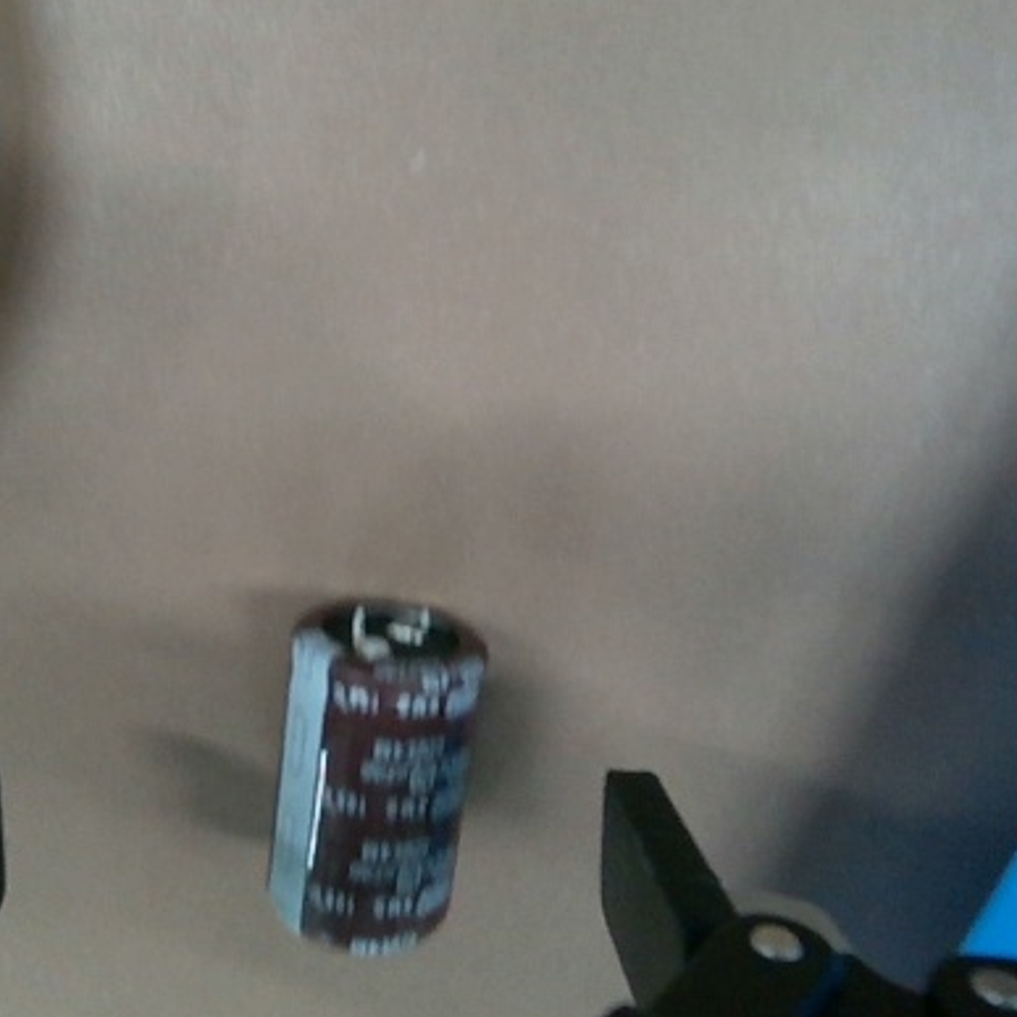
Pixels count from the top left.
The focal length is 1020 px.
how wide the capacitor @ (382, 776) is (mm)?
about 28 millimeters
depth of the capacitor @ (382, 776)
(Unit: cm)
about 14.7 centimeters
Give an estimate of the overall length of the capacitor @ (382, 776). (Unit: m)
about 0.053 meters
